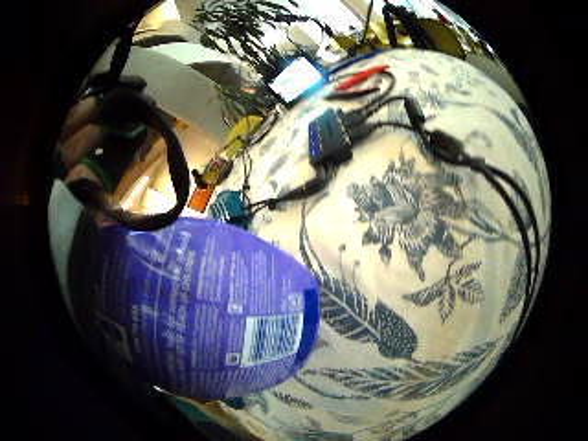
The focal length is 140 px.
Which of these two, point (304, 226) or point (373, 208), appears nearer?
point (373, 208)

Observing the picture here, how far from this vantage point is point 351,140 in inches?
4.71

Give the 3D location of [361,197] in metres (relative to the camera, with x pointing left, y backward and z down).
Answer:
(-0.046, -0.096, -0.011)

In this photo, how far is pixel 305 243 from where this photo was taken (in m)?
0.12

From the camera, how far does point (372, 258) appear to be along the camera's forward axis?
0.248ft

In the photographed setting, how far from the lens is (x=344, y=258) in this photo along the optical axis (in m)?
0.09

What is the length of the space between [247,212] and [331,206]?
0.452 ft

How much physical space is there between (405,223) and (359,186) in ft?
0.15

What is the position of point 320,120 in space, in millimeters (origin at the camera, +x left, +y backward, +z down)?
(-29, -157, -119)

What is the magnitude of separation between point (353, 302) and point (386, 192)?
2.93 inches

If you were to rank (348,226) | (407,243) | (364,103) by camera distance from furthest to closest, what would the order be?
(364,103) > (348,226) > (407,243)

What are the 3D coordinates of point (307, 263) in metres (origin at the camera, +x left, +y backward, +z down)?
(-0.007, -0.106, 0.041)

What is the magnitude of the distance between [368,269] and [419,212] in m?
0.05

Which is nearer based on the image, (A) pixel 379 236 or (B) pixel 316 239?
(A) pixel 379 236

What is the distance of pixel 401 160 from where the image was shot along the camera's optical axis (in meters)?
0.08

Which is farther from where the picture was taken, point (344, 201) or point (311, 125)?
point (311, 125)

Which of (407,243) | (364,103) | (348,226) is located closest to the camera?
(407,243)

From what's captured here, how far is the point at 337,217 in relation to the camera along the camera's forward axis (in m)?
0.10

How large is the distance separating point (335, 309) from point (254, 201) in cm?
18.8

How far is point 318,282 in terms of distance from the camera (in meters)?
0.09

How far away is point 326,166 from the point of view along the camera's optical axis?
0.418 feet

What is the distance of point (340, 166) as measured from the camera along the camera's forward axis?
0.12 metres

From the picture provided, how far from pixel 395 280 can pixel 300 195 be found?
10.7 cm
